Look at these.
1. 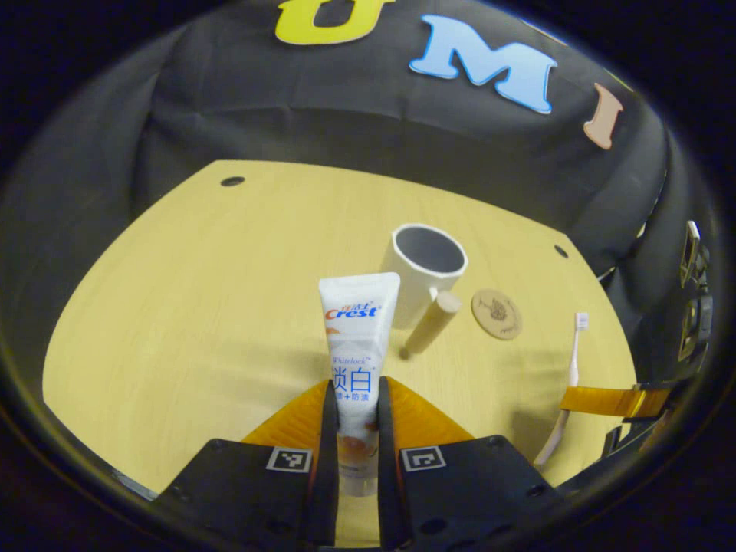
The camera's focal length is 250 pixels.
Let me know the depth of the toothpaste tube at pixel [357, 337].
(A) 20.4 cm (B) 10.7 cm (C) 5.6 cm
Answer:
B
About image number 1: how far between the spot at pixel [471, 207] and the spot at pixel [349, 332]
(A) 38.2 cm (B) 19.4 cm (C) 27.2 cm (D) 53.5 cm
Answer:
D
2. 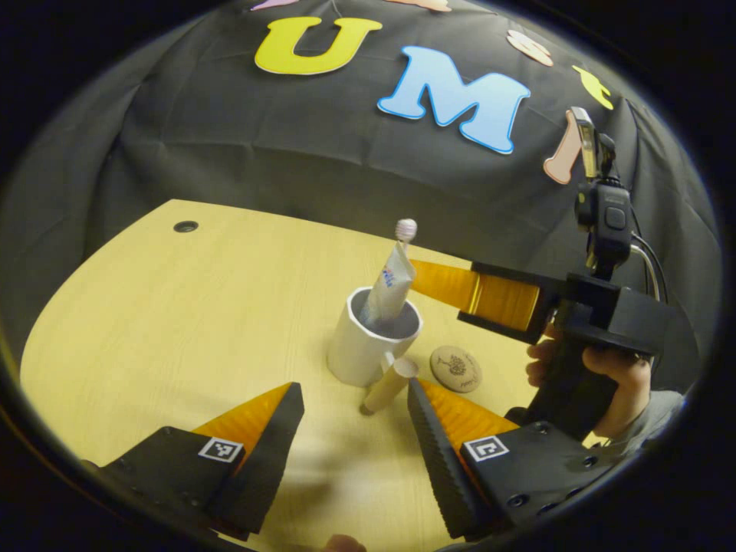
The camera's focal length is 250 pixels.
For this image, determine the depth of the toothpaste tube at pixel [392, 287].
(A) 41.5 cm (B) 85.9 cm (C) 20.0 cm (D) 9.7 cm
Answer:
C
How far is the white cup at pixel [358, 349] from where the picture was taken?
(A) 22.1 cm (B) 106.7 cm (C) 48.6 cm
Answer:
A
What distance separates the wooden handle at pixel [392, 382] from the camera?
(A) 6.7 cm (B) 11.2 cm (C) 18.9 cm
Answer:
C
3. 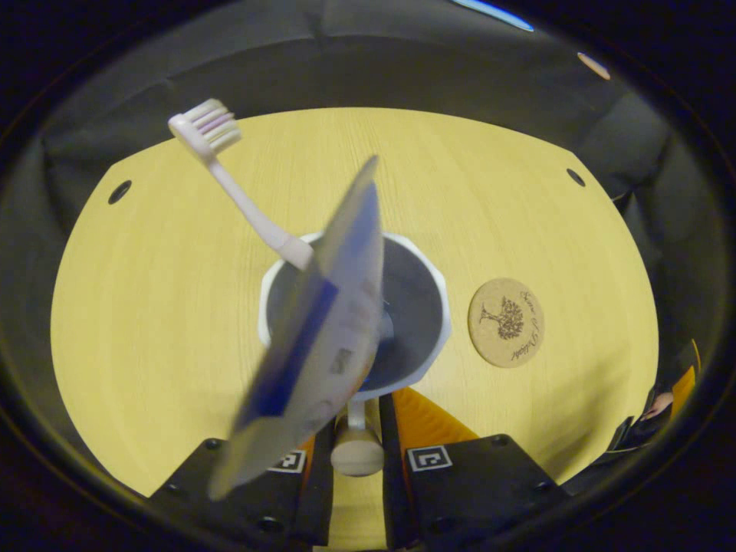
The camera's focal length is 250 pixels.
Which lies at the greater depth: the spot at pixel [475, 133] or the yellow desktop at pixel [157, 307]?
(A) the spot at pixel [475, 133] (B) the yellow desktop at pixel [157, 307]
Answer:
A
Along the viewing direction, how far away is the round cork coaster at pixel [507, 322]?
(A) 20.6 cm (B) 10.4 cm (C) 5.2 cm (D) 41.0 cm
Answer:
A
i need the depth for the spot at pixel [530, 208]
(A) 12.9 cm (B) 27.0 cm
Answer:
B
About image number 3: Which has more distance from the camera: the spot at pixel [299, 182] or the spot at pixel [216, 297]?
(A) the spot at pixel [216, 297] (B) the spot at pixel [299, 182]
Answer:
B
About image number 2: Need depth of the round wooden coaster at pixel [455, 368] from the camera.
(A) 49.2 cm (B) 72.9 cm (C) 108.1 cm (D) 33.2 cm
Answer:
D
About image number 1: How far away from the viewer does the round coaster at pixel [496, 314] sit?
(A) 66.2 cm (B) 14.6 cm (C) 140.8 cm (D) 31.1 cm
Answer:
D
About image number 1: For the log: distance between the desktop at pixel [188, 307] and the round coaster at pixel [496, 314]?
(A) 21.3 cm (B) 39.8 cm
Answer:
B
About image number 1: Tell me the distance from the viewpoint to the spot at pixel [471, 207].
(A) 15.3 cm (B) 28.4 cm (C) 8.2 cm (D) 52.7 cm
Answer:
D
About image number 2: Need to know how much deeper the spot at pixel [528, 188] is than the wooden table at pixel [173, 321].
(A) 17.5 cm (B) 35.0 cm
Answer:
B
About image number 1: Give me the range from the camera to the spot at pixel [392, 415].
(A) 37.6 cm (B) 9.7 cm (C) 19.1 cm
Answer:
B
